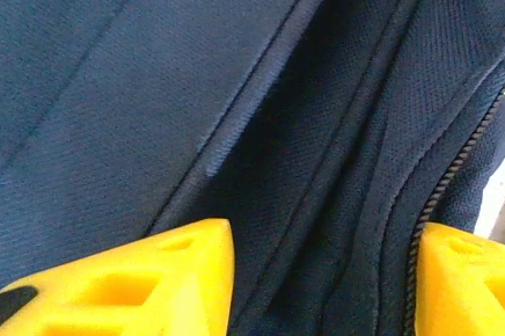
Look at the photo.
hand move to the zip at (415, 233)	0.018 metres to the right, then 0.007 metres up, then 0.003 metres back
